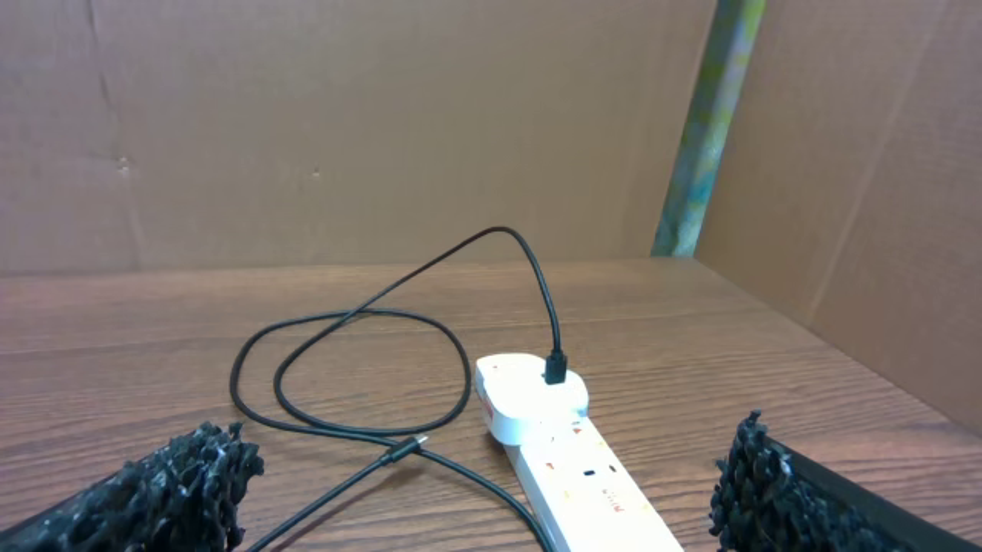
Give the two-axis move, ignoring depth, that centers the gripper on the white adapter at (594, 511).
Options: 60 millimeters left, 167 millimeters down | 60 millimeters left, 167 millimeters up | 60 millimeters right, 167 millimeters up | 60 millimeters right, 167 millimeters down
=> 60 millimeters right, 167 millimeters down
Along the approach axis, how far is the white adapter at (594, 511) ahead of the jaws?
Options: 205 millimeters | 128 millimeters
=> 128 millimeters
